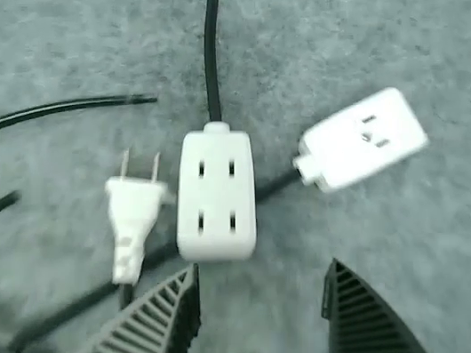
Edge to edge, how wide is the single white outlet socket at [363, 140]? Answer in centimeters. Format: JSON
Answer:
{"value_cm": 3.2}
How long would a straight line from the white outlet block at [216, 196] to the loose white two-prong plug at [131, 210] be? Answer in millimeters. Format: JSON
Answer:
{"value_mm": 34}
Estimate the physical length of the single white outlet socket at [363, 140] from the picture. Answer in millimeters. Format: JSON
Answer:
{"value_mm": 58}
